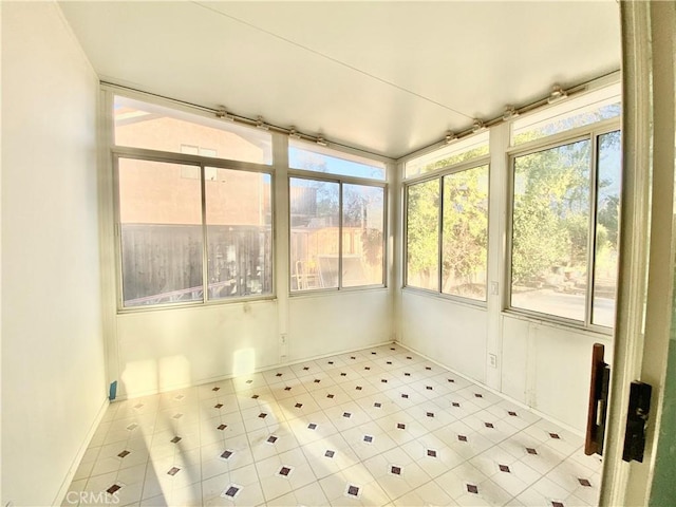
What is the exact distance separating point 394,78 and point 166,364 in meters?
3.58

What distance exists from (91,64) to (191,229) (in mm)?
1585

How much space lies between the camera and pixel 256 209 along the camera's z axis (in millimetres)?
3383

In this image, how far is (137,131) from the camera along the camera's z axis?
9.11 feet

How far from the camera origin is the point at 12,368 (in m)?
1.31

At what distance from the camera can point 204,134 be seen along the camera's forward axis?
309 cm

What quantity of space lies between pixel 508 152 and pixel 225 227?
3193 millimetres

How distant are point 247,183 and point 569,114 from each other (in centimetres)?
329

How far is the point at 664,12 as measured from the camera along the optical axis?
48cm

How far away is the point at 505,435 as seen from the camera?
2.29 metres

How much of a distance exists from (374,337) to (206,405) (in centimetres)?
243

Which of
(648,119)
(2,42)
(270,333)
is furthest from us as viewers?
(270,333)

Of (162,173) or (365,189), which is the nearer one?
(162,173)

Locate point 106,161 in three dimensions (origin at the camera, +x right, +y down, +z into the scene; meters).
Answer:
(-2.21, -0.88, 2.61)

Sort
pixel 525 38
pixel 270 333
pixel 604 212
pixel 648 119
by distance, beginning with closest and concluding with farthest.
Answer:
pixel 648 119
pixel 525 38
pixel 604 212
pixel 270 333

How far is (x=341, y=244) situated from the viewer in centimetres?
402

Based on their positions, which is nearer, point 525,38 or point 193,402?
point 525,38

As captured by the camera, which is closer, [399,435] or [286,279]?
[399,435]

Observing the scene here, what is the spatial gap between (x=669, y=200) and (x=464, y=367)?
328cm

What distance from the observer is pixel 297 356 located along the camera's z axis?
3.67m

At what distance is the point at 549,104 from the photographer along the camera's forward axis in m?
2.40

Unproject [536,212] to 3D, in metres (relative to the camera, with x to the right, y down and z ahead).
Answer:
(1.91, -0.39, 2.64)

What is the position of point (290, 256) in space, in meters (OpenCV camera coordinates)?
(-0.62, 0.03, 3.62)
